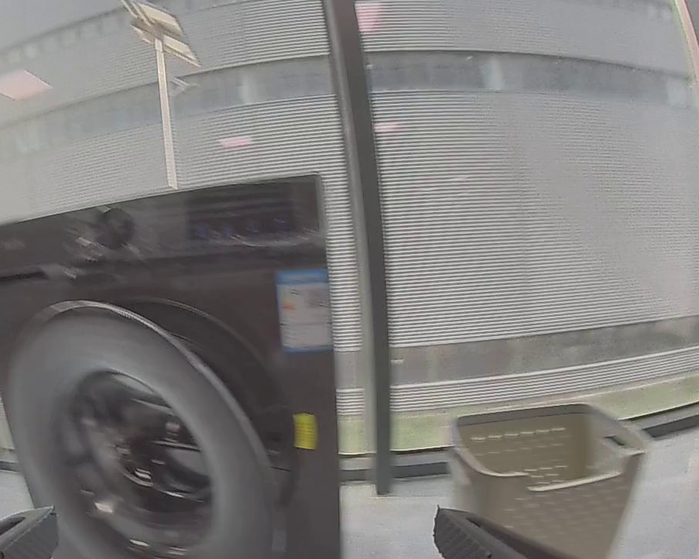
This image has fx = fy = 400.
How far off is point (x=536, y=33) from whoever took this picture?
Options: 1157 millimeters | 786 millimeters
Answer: 1157 millimeters
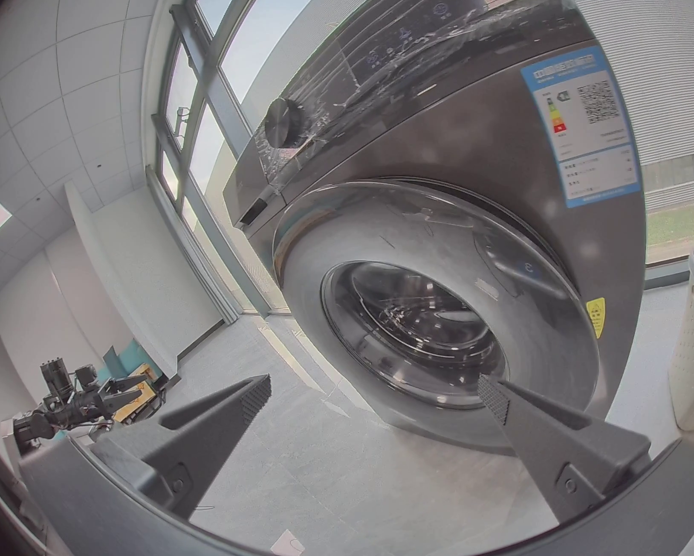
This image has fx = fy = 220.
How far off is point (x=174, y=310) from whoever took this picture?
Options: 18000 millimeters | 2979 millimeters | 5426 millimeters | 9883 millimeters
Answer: 2979 millimeters
